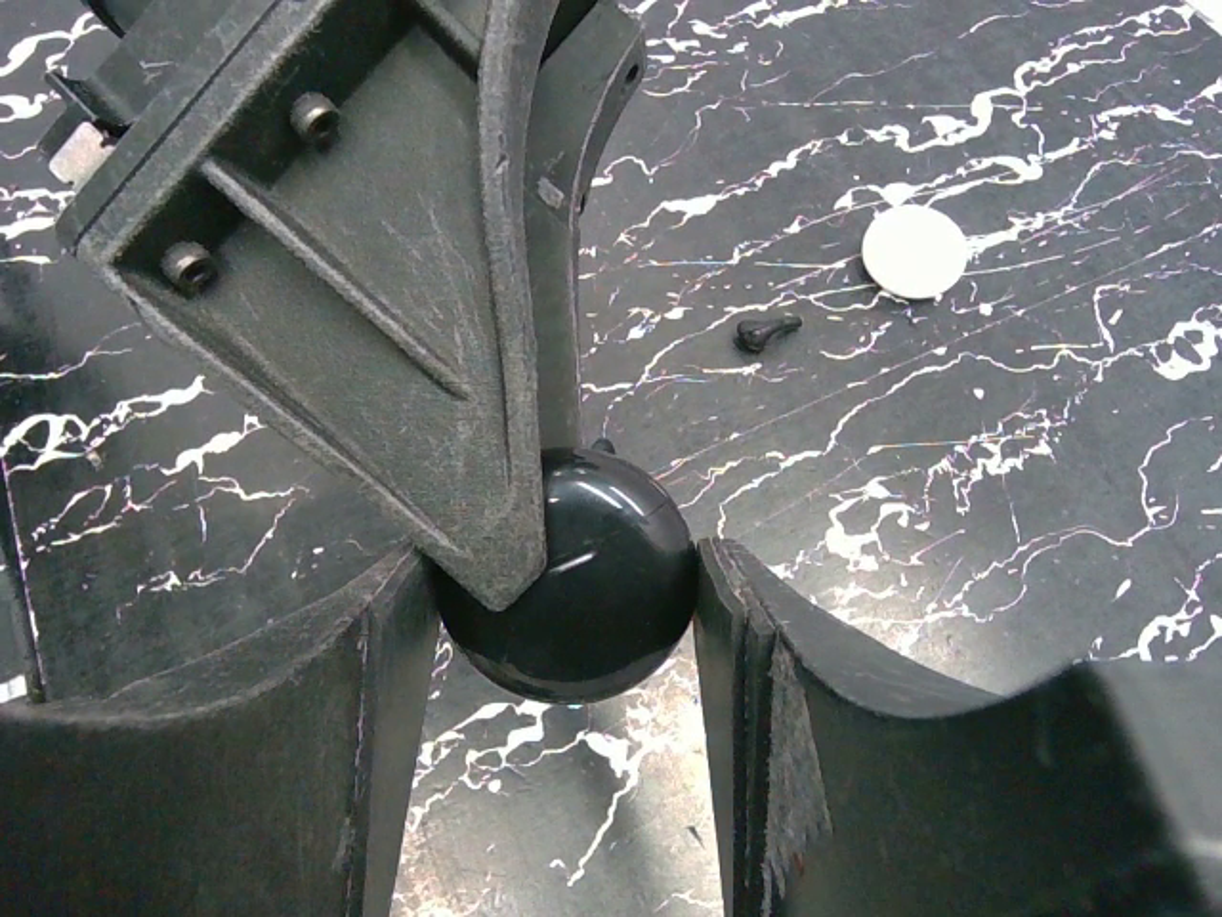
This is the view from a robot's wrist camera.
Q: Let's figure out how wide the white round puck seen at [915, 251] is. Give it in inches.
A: 2.0 in.
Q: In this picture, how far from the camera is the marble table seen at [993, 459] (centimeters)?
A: 33.5 cm.
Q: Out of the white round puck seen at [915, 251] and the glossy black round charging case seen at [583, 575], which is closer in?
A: The glossy black round charging case.
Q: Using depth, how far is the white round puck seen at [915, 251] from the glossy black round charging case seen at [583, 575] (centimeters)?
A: 30.6 cm.
